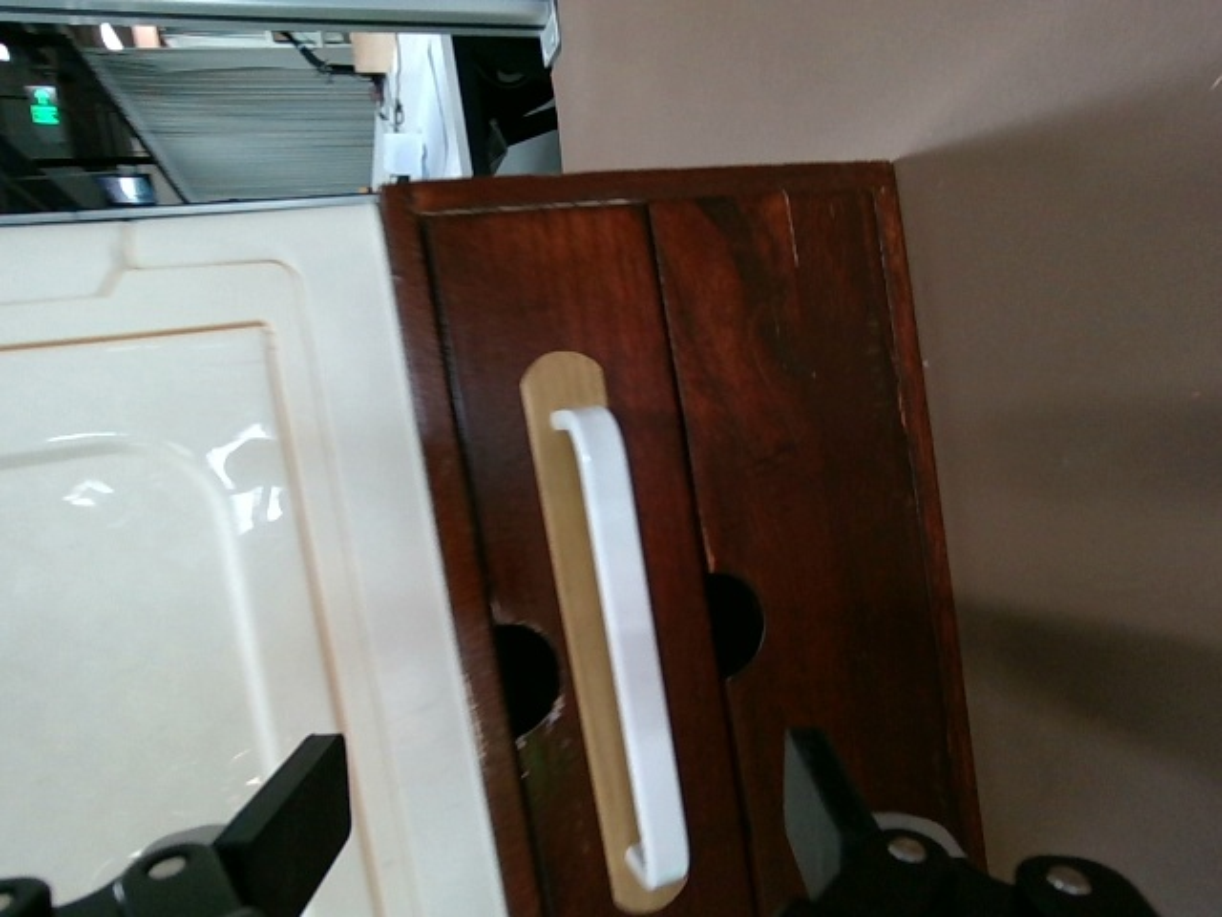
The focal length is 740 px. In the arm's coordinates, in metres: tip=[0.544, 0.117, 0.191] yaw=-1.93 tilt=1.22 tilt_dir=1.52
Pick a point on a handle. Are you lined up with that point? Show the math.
Handle: at (623, 612)
Where the gripper would land if lowered straight down: (1149, 535)
Offset right in the image ≈ -0.059 m
Offset up in the image ≈ -0.026 m
Image right, in the arm's axes = (cos(yaw), sin(yaw)) = (cos(-1.93), sin(-1.93)) = (-0.352, -0.936)
Image up, in the arm's axes = (-sin(yaw), cos(yaw)) = (0.936, -0.352)
Move = offset right × image right + offset up × image up = -0.059 × (-0.352, -0.936) + (-0.026) × (0.936, -0.352) = (-0.004, 0.064) m
New position = tip + move = (0.544, 0.117) + (-0.004, 0.064) = (0.540, 0.181) m
Length of the move = √((-0.004)² + 0.064²) = 0.064 m
Lined up (within 0.02 m)? 0.064 ≥ 0.02, so no
